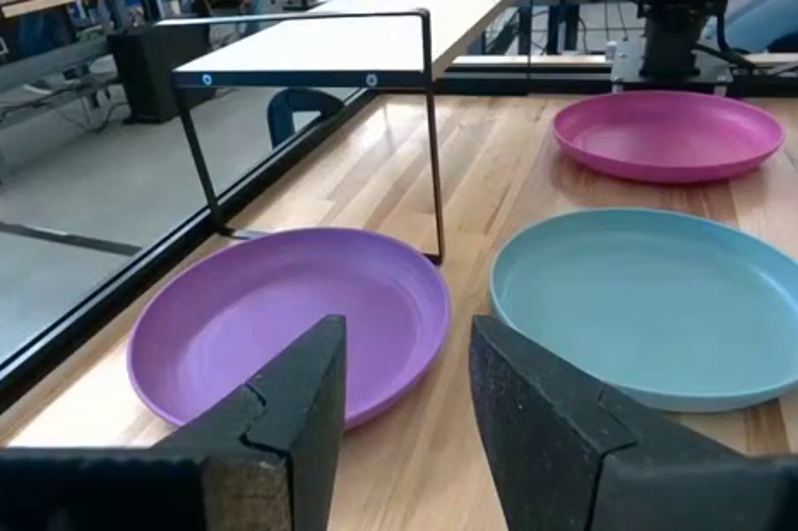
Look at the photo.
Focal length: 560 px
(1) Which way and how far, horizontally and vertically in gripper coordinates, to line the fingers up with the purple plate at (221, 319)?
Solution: Left by 0.109 metres, down by 0.121 metres.
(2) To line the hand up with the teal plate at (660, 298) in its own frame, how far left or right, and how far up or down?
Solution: Right by 0.175 metres, down by 0.096 metres.
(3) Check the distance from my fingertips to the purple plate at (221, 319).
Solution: 0.291 metres.
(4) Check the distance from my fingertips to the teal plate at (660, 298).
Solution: 0.297 metres.
